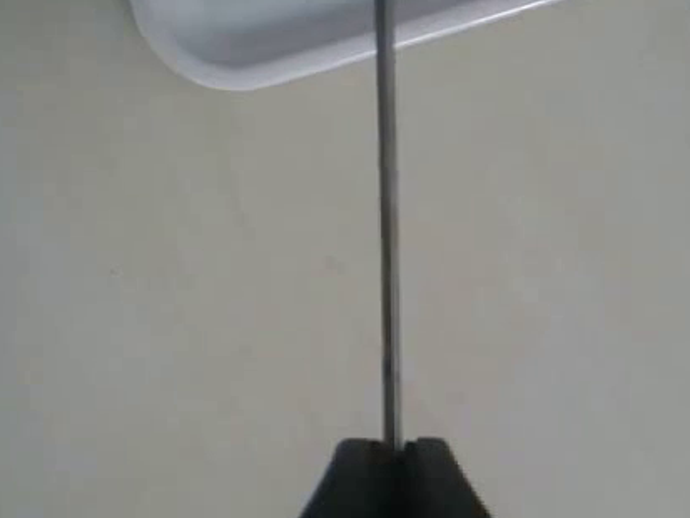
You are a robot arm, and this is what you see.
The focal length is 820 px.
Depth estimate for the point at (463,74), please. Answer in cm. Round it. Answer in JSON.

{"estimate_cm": 24}

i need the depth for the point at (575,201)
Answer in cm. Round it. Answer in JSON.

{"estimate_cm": 24}

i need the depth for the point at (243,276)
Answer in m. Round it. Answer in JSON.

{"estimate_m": 0.25}

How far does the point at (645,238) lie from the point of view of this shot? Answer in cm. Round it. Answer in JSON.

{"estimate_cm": 24}

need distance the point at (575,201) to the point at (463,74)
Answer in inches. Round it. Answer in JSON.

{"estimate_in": 2}

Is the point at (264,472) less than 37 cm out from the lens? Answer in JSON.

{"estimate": true}

